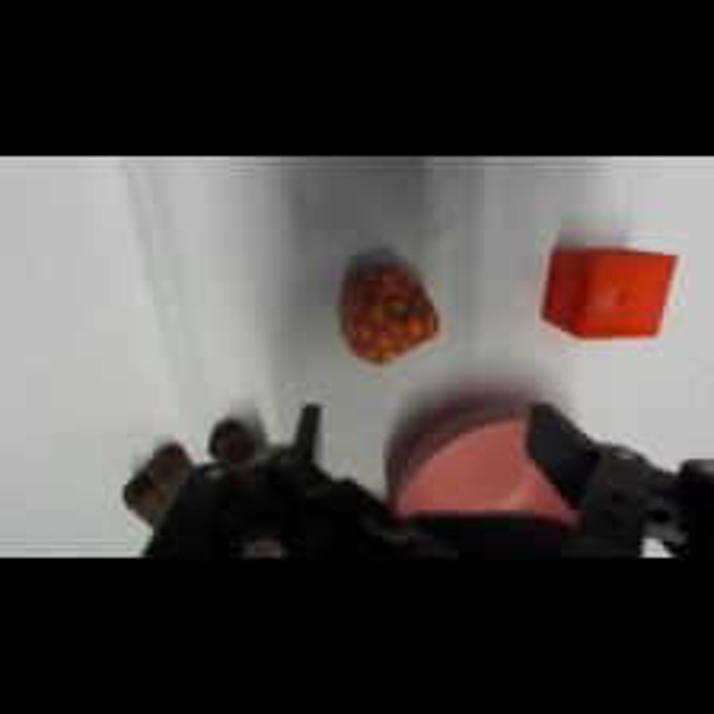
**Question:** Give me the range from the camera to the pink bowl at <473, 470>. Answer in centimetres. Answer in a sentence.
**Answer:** In camera coordinates, the pink bowl at <473, 470> has a depth of 35.7 centimeters.

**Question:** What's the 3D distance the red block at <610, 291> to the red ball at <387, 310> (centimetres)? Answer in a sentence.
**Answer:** From the red block at <610, 291> to the red ball at <387, 310> it is 15.1 centimeters.

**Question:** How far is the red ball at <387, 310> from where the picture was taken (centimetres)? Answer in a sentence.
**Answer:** Looking through the camera, the red ball at <387, 310> is about 25.4 centimeters away.

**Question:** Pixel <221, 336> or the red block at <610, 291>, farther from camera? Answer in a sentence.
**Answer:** Between pixel <221, 336> and the red block at <610, 291>, the more distant from the lens is pixel <221, 336>.

